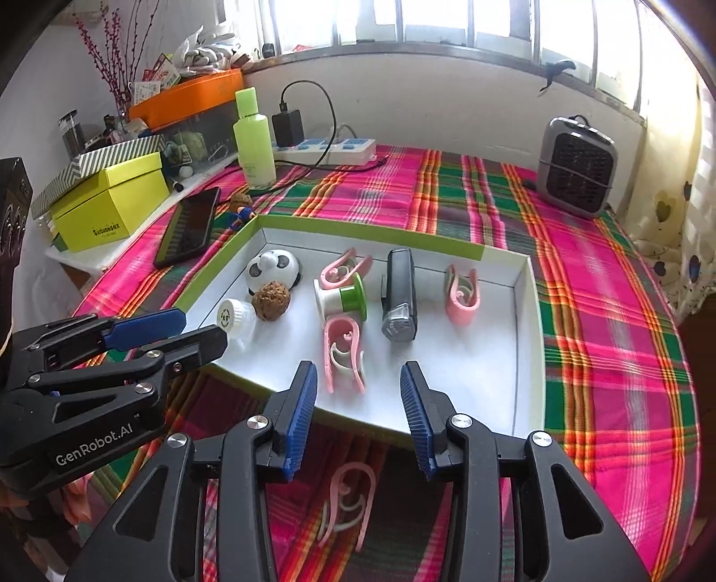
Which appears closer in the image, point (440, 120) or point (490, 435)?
point (490, 435)

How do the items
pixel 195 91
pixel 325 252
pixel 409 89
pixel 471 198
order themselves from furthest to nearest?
pixel 409 89, pixel 195 91, pixel 471 198, pixel 325 252

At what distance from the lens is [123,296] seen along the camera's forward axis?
0.779ft

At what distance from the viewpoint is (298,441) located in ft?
0.258

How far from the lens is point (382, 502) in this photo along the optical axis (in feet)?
0.379

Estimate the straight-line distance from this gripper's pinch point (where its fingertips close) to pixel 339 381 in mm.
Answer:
37

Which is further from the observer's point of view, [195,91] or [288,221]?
[195,91]

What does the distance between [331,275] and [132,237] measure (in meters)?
0.380

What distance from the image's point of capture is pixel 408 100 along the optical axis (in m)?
0.445

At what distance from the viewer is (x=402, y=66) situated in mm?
393

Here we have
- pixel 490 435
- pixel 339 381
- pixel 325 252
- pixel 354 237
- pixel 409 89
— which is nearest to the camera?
pixel 490 435

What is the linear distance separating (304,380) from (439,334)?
4.31 inches

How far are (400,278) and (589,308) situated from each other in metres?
0.184

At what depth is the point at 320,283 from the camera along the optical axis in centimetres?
19.7

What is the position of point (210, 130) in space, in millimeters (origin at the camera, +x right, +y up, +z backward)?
(-314, 371, -452)

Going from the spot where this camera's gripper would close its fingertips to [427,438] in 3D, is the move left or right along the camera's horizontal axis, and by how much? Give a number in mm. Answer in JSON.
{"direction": "right", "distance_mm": 20}

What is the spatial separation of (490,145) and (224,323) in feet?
1.885

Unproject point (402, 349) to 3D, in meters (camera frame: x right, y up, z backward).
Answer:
(0.031, -0.031, -0.176)

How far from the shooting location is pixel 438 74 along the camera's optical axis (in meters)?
0.383

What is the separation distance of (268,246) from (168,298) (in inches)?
4.54

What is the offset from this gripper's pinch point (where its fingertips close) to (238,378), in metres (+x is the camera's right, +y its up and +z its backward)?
(-0.063, -0.005, -0.004)

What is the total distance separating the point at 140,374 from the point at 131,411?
25 millimetres

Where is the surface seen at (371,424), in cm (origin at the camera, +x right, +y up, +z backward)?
(0.7, -5.4, -11.2)

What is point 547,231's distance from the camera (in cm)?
26.0

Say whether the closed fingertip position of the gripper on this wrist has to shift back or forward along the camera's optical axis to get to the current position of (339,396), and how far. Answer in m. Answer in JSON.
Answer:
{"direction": "forward", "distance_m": 0.027}

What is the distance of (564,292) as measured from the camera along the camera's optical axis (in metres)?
0.197

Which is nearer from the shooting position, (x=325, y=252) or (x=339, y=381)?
(x=339, y=381)
